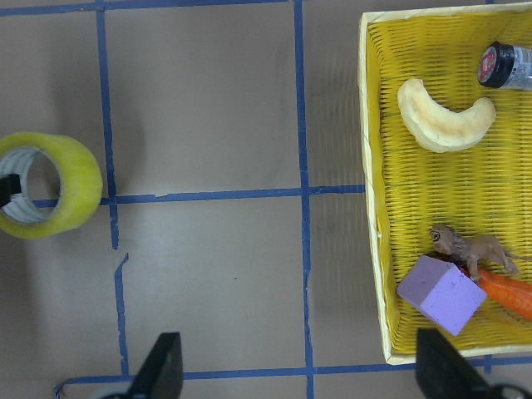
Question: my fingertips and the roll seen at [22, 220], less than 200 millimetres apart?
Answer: no

